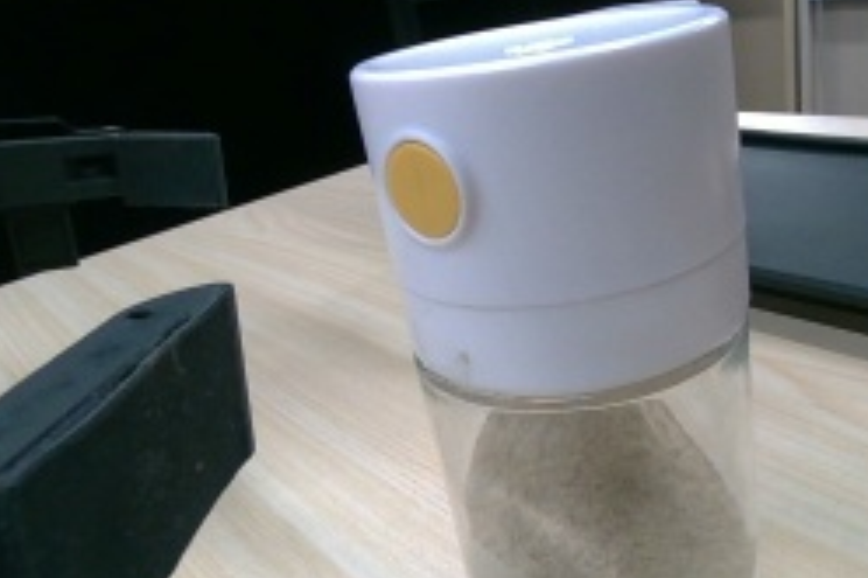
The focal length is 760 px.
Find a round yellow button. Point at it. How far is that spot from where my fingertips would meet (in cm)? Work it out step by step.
Where the fingertips would meet: at (601, 299), depth: about 11.2 cm
Round yellow button: at (421, 176), depth: about 10.6 cm
Ahead = object depth - fingertip depth = 10.6 - 11.2 = -0.6 cm
Right of the fingertips: about -2.5 cm
Down from the fingertips: about -1.7 cm
Distance = sqrt(ahead^2 + right^2 + down^2) = sqrt((-0.6)^2 + (-2.5)^2 + (-1.7)^2) = 3.1 cm
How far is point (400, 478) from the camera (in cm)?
23.3
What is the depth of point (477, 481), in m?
0.127
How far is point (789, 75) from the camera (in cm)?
159.6
